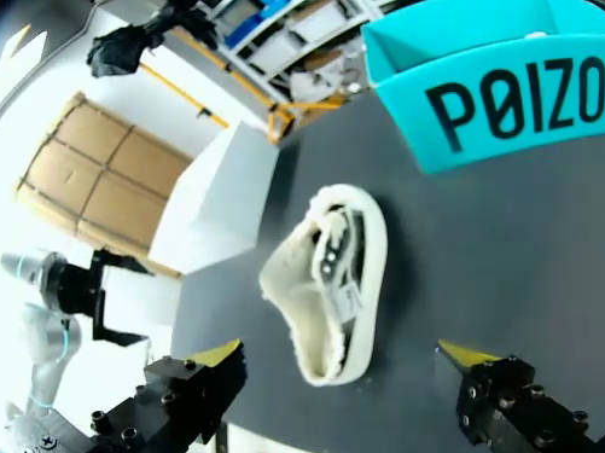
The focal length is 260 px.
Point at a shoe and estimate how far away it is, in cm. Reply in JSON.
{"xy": [321, 279], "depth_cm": 24.6}
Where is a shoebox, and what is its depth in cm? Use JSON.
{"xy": [522, 80], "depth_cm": 16.5}
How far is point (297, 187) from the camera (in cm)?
49.9
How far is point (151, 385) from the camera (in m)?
0.057
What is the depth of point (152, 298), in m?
1.209
